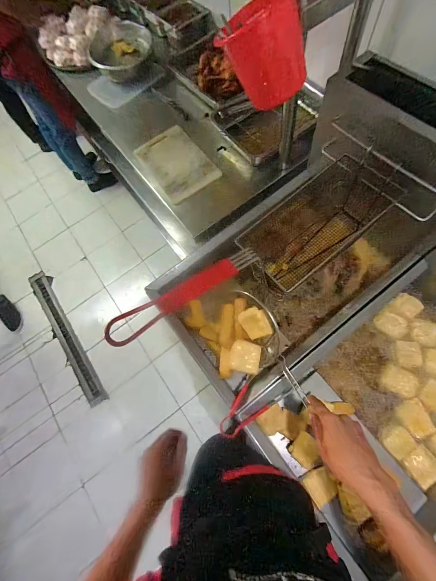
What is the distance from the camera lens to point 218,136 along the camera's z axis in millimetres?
898

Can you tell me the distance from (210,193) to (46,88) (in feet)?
4.782

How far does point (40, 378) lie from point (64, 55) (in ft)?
5.424

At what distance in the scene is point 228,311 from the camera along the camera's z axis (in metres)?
0.642

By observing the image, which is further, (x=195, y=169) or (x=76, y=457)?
(x=76, y=457)

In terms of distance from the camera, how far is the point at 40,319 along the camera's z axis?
5.805ft

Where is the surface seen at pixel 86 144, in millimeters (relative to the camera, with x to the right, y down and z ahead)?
(-927, -1028, 1872)

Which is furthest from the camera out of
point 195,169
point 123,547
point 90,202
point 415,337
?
point 90,202

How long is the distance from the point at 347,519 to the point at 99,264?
1774 mm

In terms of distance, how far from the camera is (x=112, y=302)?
1.751m

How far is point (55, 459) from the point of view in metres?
1.417

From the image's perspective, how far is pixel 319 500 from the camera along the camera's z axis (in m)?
0.569

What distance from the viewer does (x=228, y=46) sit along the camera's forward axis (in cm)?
50.4

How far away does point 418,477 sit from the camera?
0.597 m

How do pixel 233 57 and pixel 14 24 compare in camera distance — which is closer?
pixel 233 57

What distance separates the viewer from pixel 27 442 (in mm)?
1421

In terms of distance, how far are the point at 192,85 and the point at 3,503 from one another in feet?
6.840

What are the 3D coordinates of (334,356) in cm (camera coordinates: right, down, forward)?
(31.3, 17.7, 71.4)

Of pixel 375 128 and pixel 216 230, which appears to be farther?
pixel 216 230

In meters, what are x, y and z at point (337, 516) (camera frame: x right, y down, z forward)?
(0.250, 0.472, 0.554)

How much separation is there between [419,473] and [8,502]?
177.4 centimetres

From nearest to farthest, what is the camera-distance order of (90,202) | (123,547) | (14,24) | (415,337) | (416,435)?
(123,547)
(416,435)
(415,337)
(14,24)
(90,202)

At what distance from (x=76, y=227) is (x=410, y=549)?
2105 mm
